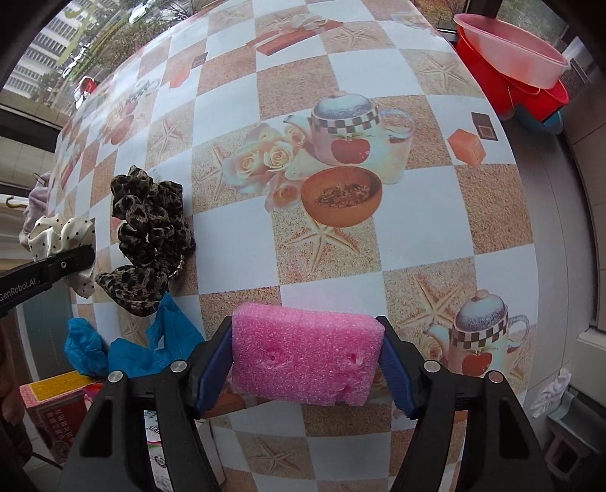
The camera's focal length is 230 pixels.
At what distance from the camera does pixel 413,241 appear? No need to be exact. Approx. 14 cm
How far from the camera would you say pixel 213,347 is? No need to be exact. Approx. 9 cm
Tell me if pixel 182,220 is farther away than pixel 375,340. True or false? True
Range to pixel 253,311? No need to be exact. Approx. 10 cm
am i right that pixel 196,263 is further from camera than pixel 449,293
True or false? True
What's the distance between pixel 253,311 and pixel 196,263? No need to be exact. Approx. 9 cm
